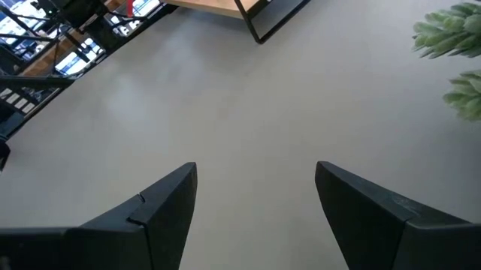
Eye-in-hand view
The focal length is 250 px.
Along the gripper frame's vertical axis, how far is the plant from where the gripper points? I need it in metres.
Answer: up 0.059 m
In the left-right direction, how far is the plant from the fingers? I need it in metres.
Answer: right 0.063 m
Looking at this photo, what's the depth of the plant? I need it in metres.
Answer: roughly 0.084 m
